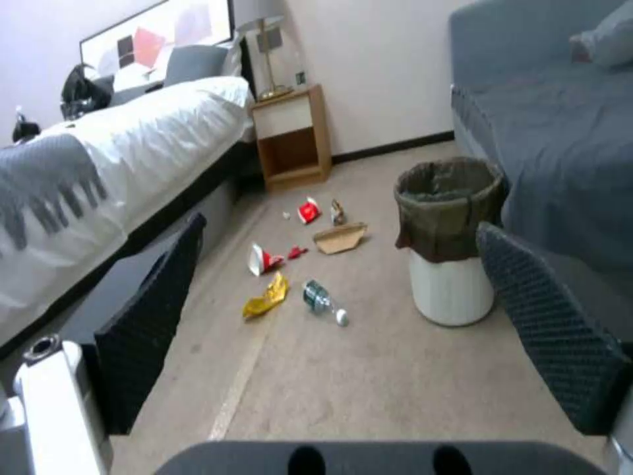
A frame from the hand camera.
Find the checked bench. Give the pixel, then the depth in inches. Checked bench not found
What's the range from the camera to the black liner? Around 26.1 inches
